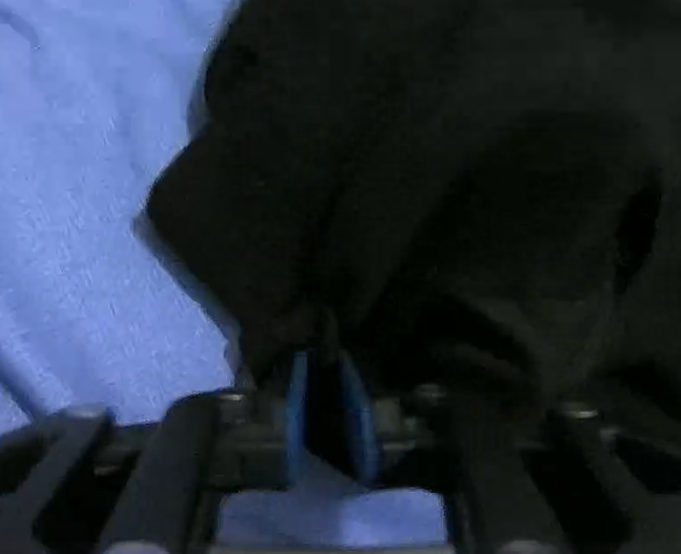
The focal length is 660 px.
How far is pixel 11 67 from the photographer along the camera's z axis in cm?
18.6

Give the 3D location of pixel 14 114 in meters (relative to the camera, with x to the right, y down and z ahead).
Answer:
(-0.100, -0.048, 0.181)

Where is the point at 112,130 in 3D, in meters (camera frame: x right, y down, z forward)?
(-0.069, -0.043, 0.189)

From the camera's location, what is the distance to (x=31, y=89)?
186 millimetres

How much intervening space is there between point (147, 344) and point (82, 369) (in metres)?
0.019

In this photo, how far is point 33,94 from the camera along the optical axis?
0.185 metres

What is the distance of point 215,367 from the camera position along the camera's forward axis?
17.4 cm

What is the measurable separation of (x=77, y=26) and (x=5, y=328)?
0.105 m

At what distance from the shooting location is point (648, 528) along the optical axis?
6.5cm

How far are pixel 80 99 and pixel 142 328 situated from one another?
0.250 feet

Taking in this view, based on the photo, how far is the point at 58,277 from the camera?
0.168 m

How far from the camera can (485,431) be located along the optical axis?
0.092m

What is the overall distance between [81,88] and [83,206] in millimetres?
42

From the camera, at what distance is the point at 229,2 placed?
0.221 metres

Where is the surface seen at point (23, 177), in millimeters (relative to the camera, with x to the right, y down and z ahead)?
(-92, -27, 175)

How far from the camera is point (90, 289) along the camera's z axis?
0.556 ft
